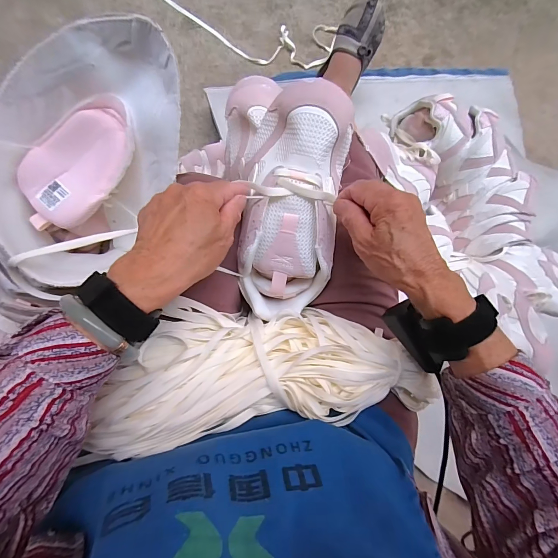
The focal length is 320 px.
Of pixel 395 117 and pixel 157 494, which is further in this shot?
pixel 395 117

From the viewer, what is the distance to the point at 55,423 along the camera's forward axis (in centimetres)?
20.0

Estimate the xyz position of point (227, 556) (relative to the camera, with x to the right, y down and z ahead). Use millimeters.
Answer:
(-29, 158, 182)

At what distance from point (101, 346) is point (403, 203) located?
25.3cm

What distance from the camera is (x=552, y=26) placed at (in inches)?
32.77

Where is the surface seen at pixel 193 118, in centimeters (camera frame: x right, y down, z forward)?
(-18.9, -35.4, 70.2)

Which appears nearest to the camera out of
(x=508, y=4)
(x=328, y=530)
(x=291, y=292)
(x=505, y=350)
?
(x=328, y=530)

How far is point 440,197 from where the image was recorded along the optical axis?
0.67 m

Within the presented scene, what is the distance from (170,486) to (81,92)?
0.33 m

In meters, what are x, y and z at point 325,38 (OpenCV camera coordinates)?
(0.108, -0.563, 0.747)

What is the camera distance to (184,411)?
11.35 inches

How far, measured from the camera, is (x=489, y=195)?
613 millimetres

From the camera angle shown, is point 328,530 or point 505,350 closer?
point 328,530

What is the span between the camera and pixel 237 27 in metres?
0.72

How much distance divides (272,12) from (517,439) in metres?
0.91

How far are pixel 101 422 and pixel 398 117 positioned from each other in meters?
0.71

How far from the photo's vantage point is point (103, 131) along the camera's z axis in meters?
0.30

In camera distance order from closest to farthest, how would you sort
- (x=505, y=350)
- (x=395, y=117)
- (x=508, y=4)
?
(x=505, y=350) → (x=395, y=117) → (x=508, y=4)

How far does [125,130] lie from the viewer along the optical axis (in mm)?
293

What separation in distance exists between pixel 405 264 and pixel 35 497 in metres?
0.32

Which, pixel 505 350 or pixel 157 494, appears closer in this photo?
pixel 157 494

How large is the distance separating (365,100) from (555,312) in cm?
60.7

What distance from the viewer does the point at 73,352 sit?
20.1 cm
